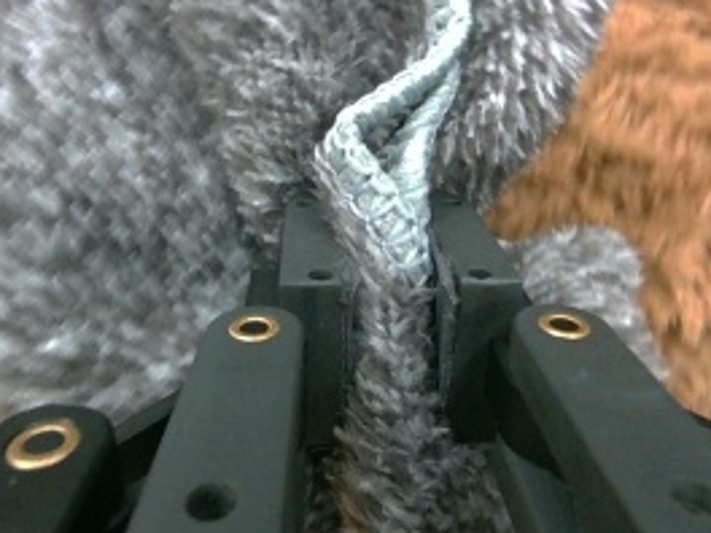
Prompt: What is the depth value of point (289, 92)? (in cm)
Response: roughly 11.2 cm

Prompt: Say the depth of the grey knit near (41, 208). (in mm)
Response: roughly 105 mm

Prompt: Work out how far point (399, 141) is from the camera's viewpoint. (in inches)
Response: roughly 4.0 in

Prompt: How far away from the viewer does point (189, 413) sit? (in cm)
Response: roughly 6.2 cm

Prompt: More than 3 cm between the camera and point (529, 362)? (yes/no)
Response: yes

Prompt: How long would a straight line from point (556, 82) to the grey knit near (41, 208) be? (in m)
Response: roughly 0.098 m

